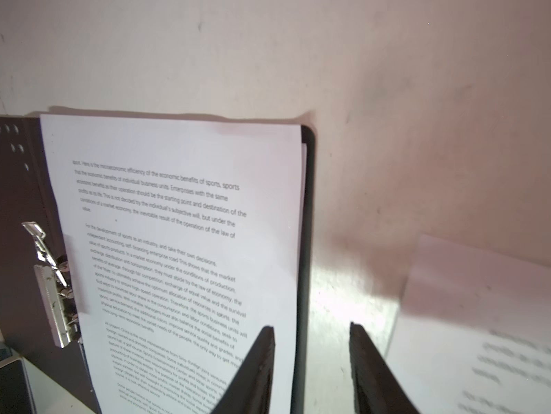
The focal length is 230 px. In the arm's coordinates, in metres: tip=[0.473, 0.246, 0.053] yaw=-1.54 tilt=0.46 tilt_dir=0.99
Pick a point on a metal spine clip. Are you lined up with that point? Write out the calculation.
Metal spine clip: at (56, 291)
Going straight down, the gripper lands at: (325, 302)
Offset right in the image ≈ -0.223 m
Offset up in the image ≈ -0.033 m, ignoring height (the point only appears above the landing spot because of the viewpoint)
Image right, in the arm's axes = (cos(yaw), sin(yaw)) = (cos(-1.54), sin(-1.54)) = (0.031, -1.000)
Image up, in the arm's axes = (-sin(yaw), cos(yaw)) = (1.000, 0.031)
Move = offset right × image right + offset up × image up = -0.223 × (0.031, -1.000) + (-0.033) × (1.000, 0.031) = (-0.040, 0.222) m
Goal = tip + move = (0.473, 0.246) + (-0.040, 0.222) = (0.433, 0.468) m
Distance to move = √((-0.040)² + 0.222²) = 0.226 m
Lined up (within 0.02 m)? 0.226 ≥ 0.02, so no
